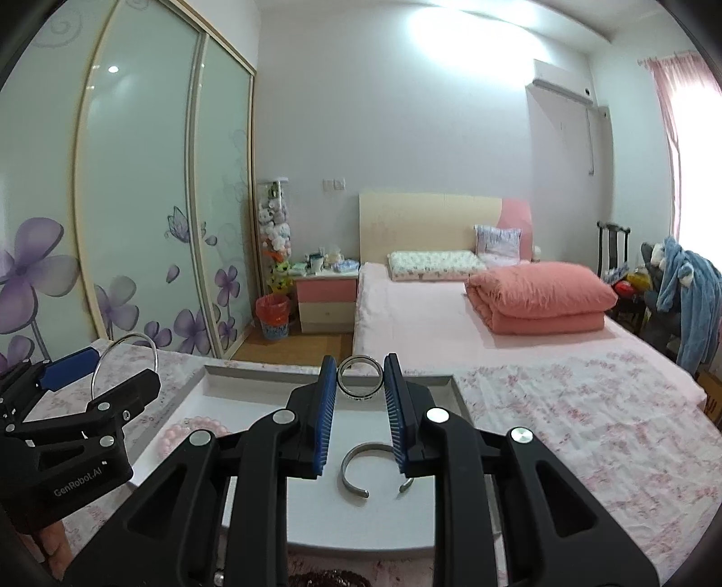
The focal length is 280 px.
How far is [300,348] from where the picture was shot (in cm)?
187.9

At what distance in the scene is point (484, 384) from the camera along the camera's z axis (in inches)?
13.20

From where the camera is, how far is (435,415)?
0.075m

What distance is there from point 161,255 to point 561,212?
305.3cm

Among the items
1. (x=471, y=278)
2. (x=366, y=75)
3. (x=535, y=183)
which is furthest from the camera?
(x=535, y=183)

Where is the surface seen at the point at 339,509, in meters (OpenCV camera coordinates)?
(-0.018, 0.178, 0.178)

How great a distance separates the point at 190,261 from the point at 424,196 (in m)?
1.699

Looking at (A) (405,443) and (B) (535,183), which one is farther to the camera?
(B) (535,183)

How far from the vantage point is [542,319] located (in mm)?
1000

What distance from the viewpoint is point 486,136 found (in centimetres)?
188.8

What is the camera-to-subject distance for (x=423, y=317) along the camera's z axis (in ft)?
4.177

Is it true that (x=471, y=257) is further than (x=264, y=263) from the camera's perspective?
No

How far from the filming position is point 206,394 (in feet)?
1.019

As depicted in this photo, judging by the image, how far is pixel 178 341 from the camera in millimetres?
1218

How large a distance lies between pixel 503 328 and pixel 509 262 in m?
0.988

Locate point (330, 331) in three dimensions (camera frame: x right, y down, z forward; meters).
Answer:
(-0.226, 0.287, 2.061)

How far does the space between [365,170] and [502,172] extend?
3.817 feet
